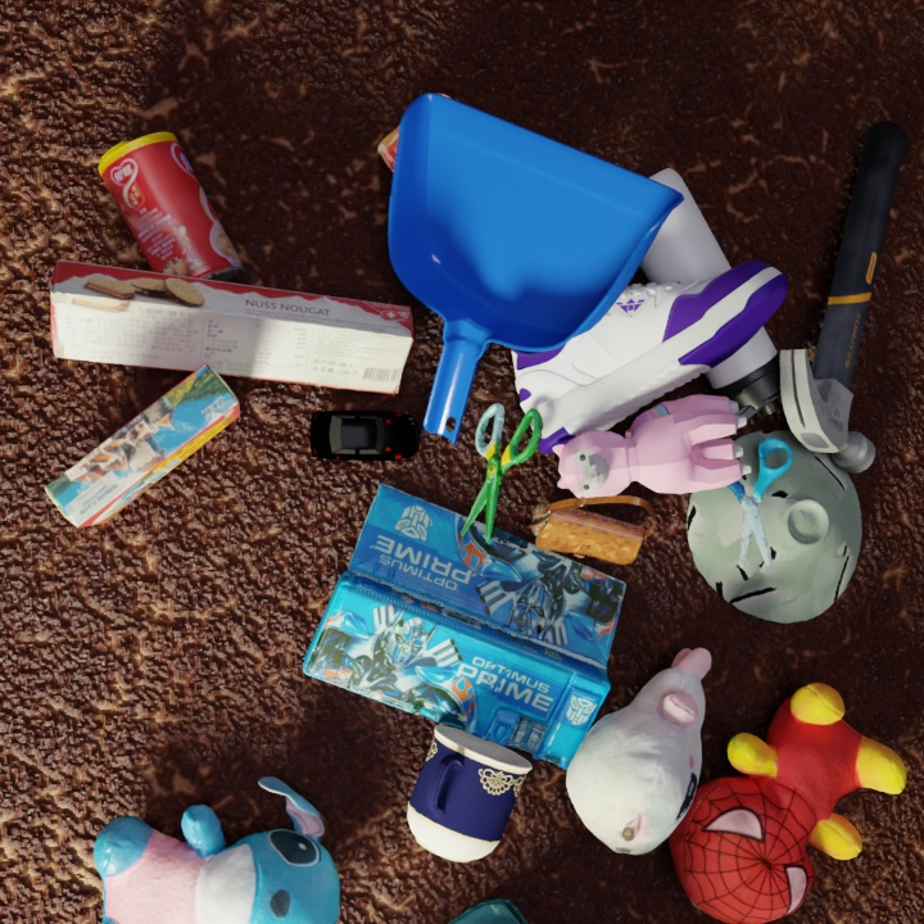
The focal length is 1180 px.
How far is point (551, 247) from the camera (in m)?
0.926
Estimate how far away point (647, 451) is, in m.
0.942
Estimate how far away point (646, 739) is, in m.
0.926
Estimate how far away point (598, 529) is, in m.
0.917
